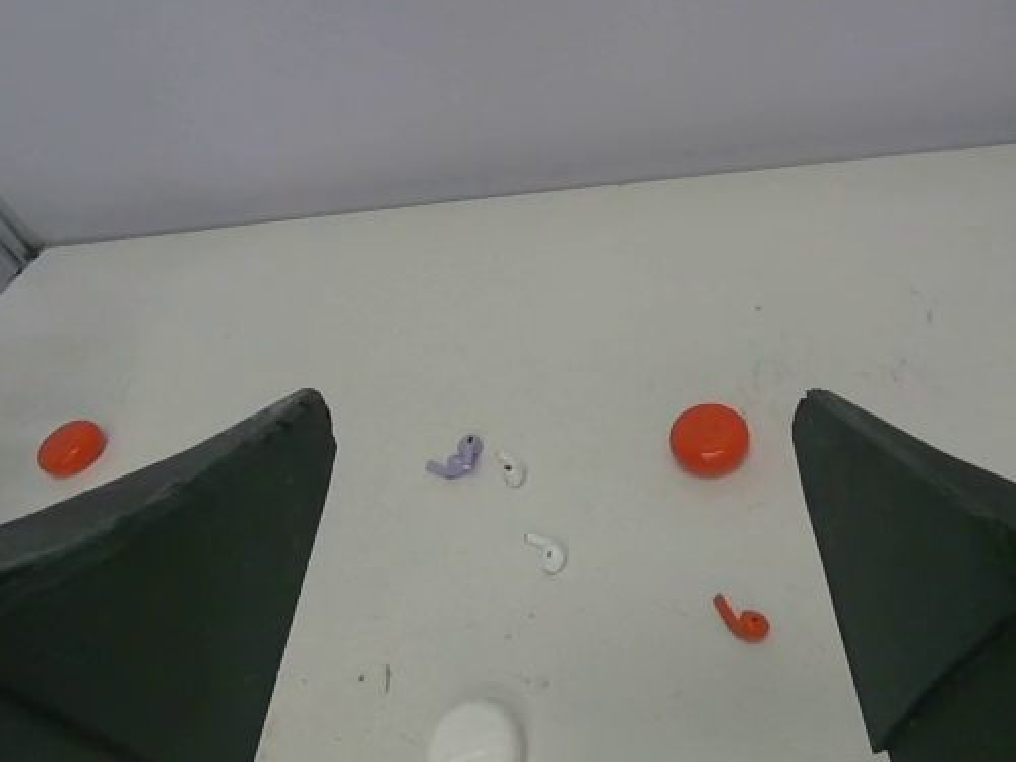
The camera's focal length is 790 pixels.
Operator: Range to the red disc at pixel (712,433)?
Robot: 48.4 centimeters or so.
Operator: How wide does the red disc at pixel (712,433) measure?
Robot: 4.7 centimeters or so.
